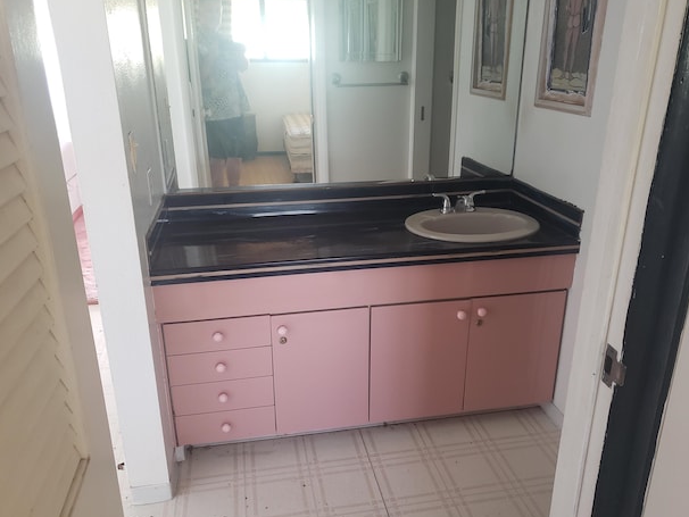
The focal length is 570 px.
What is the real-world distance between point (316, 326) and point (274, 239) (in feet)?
1.18

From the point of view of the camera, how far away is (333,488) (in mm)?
1956

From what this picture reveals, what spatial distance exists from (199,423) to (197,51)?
1.31 metres

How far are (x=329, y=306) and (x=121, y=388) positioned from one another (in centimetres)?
69

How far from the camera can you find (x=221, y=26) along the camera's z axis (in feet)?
6.69

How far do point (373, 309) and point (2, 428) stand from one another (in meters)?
1.48

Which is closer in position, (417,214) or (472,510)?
(472,510)

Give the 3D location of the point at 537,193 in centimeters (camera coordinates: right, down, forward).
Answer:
(75, -25, 224)

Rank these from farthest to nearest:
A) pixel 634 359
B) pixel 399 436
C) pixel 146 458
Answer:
pixel 399 436
pixel 146 458
pixel 634 359

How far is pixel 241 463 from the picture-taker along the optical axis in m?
2.08

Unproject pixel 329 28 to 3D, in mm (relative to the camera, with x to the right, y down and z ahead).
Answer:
(-58, -866, 2171)

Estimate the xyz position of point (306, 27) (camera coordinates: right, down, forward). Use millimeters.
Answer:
(-142, -858, 2140)

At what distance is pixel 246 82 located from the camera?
6.89 feet

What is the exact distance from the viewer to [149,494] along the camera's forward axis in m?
1.88

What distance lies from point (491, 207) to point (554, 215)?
33 cm

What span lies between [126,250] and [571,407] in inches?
47.2

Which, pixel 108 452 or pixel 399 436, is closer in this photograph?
pixel 108 452

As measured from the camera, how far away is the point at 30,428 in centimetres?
61

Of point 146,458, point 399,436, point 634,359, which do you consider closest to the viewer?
point 634,359

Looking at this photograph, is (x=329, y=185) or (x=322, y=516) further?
(x=329, y=185)

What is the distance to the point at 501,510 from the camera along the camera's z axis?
6.09 ft

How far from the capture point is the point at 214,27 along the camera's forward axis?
2035 millimetres

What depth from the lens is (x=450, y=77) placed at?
2365mm
